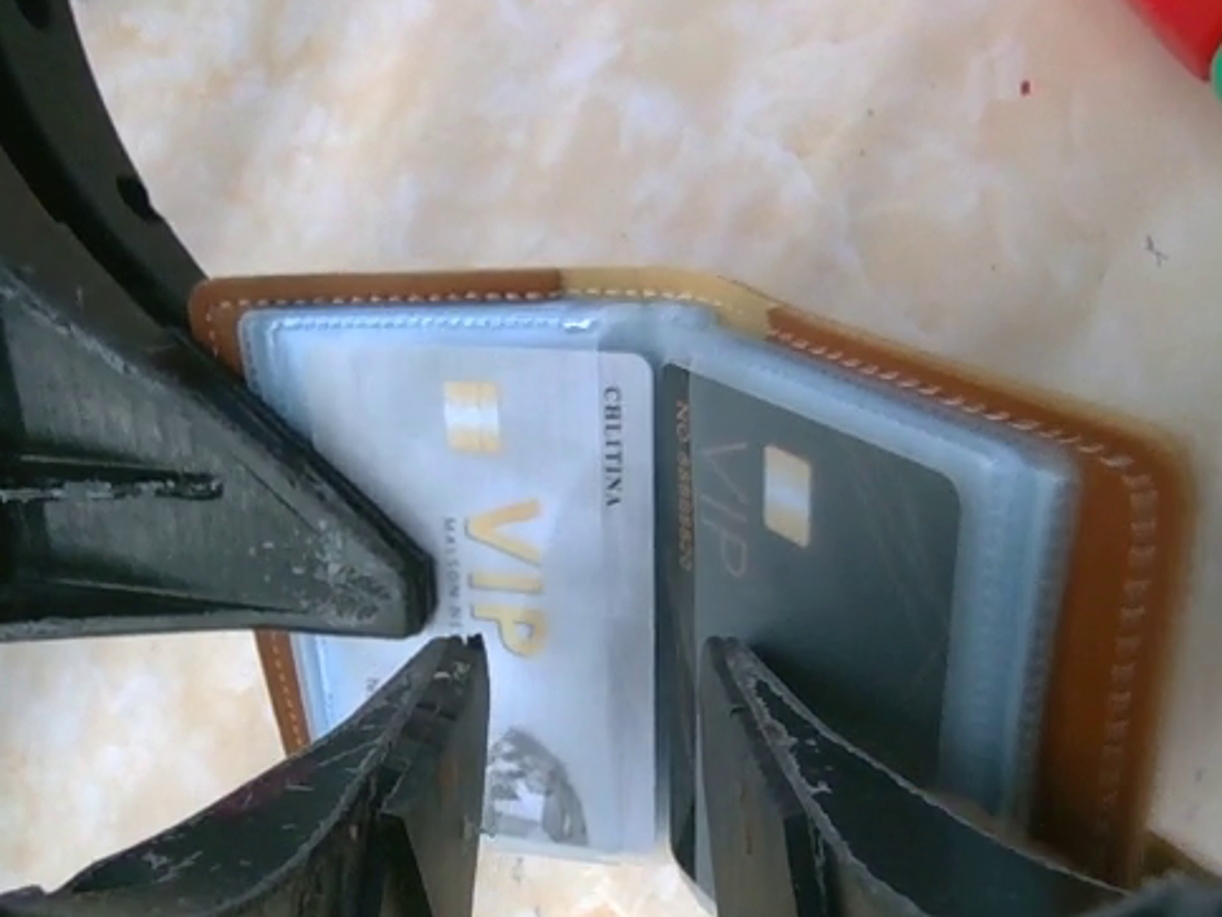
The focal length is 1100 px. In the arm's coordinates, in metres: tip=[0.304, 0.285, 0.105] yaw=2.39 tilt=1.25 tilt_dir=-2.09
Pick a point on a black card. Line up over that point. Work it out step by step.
Black card: at (814, 551)
Spot straight below the gripper: (668, 682)
Gap right in the image ≈ 0.037 m
Gap up in the image ≈ 0.009 m
Image right, in the arm's axes = (cos(yaw), sin(yaw)) = (cos(2.39), sin(2.39)) = (-0.731, 0.683)
Image up, in the arm's axes = (-sin(yaw), cos(yaw)) = (-0.683, -0.731)
Move = gap right × image right + gap up × image up = 0.037 × (-0.731, 0.683) + 0.009 × (-0.683, -0.731) = (-0.033, 0.019) m
Goal = tip + move = (0.304, 0.285) + (-0.033, 0.019) = (0.271, 0.304) m
Distance to move = √((-0.033)² + 0.019²) = 0.038 m
Lined up before moving (within 0.02 m)? 0.038 ≥ 0.02, so no
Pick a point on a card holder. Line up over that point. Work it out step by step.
Card holder: at (665, 314)
Spot straight below the gripper: (668, 682)
Gap right in the image ≈ 0.018 m
Gap up in the image ≈ 0.043 m
Image right, in the arm's axes = (cos(yaw), sin(yaw)) = (cos(2.39), sin(2.39)) = (-0.731, 0.683)
Image up, in the arm's axes = (-sin(yaw), cos(yaw)) = (-0.683, -0.731)
Move = gap right × image right + gap up × image up = 0.018 × (-0.731, 0.683) + 0.043 × (-0.683, -0.731) = (-0.043, -0.019) m
Goal = tip + move = (0.304, 0.285) + (-0.043, -0.019) = (0.261, 0.266) m
Distance to move = √((-0.043)² + (-0.019)²) = 0.047 m
Lined up before moving (within 0.02 m)? 0.047 ≥ 0.02, so no
